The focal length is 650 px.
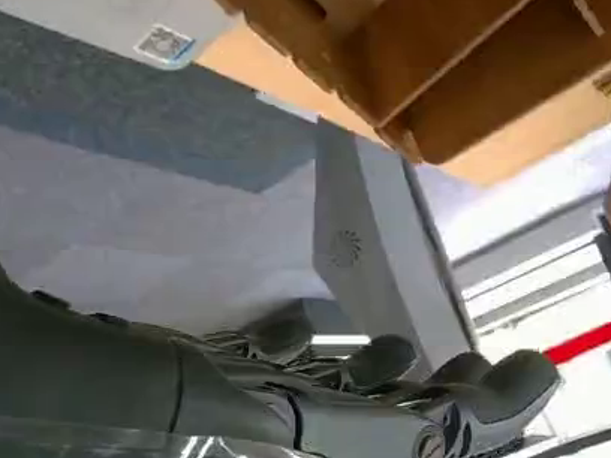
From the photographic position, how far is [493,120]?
27.9 cm

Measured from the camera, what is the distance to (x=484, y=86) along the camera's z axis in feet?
0.932

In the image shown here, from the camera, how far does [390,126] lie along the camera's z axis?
0.978 feet

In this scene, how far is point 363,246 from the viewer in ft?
4.470

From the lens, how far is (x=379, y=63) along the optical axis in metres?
0.289

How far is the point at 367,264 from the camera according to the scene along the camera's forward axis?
1.350m

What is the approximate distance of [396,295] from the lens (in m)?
1.292

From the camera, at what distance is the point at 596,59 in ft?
0.819
